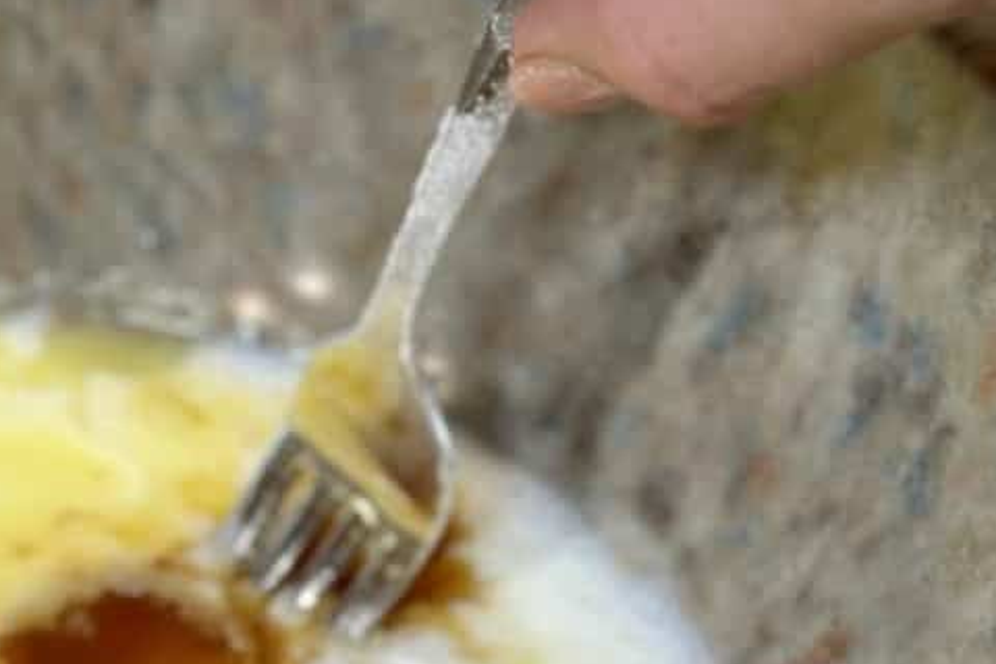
Question: Estimate depth: the fork tines @ (316,540). No need to be exact.
Answer: 53 centimetres

Question: Is pixel (945,345) more than 100 centimetres from where the picture was taken? Return a boolean.
Answer: false

Question: Work out how far the metal fork @ (370,382) is from the fork tines @ (316,540). No need to be exact.
Answer: 2 centimetres

Question: What's the camera's distance to the metal fork @ (370,382)? No need to be exact.
Answer: 53 centimetres

Question: How far from the camera would you say pixel (828,274) is? No need to be exact.
Answer: 50 centimetres

Question: what is distance of pixel (32,73) to the camera
No need to be exact.
Answer: 55 centimetres

